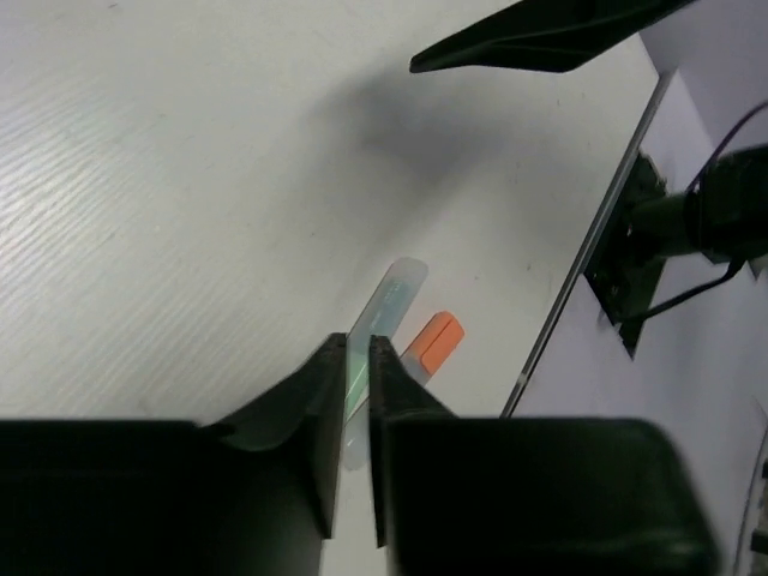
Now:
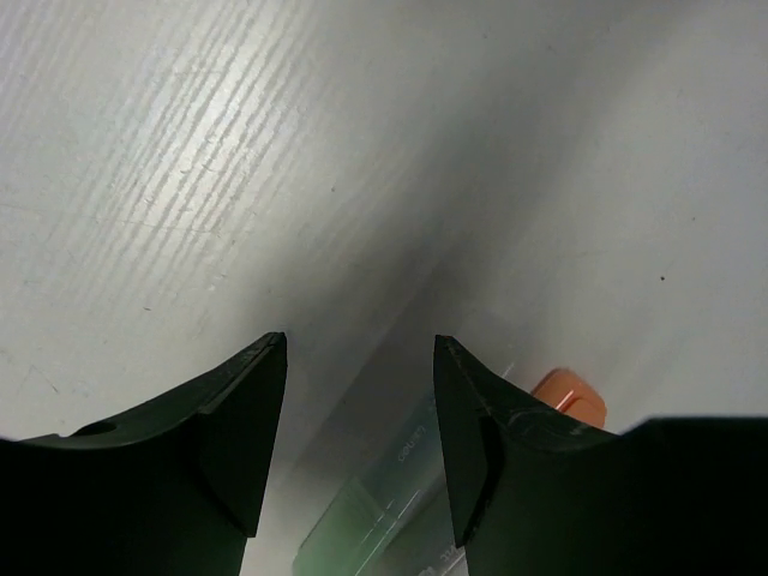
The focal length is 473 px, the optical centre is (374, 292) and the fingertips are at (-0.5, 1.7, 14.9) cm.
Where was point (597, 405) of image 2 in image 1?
[461, 327]
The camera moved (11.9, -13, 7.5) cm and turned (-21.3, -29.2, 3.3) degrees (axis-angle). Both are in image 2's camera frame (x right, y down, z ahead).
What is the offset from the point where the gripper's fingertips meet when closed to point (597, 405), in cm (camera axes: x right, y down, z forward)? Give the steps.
Match in image 1: (461, 327)
Lens distortion: small
Without the rotation = (461, 327) rotated by (21.3, 29.2, -3.3) degrees = (780, 110)
Parallax in y = 110 - 405 = -295 px
Pixels from centre = 110 - 292 = -182 px
Depth = (focal length * move down - pixels from centre * move ahead) / parallax = (473 * (-13) - (-182) * 7.5) / (-295) = (-6149 - (-1365)) / (-295) = -4784 / (-295) = 16.2 cm
Right of the camera = (x - centre x) * depth / focal length = (597 - 374) * 16.2 / 473 = 7.6 cm
Down from the camera = (y - centre y) * depth / focal length = (405 - 292) * 16.2 / 473 = 3.9 cm
From the fingertips = (right, down, depth) - fingertips = (7.6, 3.9, 16.2) - (-0.5, 1.7, 14.9) = (8.1, 2.2, 1.3) cm
Would the fingertips close on that exact spot? no
